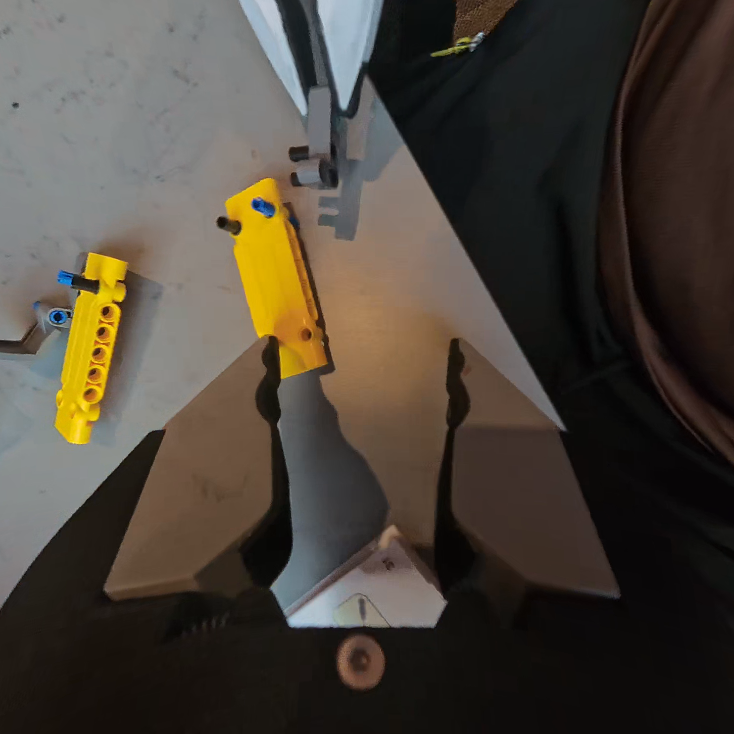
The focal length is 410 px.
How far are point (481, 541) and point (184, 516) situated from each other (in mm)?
52

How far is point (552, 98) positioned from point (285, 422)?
22.4 cm

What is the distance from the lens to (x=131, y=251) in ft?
0.58

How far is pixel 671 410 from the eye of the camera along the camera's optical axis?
21.9 cm

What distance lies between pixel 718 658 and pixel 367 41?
0.16 m

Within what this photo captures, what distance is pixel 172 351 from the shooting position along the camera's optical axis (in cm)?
16.9

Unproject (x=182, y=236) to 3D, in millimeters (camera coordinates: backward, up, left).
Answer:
(-174, 55, 79)

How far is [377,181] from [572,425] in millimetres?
175

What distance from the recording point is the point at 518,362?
150mm

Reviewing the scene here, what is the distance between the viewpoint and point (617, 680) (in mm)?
51

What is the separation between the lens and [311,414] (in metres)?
0.16

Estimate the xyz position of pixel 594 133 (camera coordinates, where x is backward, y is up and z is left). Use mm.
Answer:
(-219, 122, -119)

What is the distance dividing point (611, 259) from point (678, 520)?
14.6 cm

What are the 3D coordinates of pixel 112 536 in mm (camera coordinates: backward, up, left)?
(-67, -29, 43)

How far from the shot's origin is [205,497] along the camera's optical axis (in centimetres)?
7.5

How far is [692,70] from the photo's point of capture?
0.561 ft

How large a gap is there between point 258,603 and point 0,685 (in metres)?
0.03

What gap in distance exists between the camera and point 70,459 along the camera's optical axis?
0.559 feet
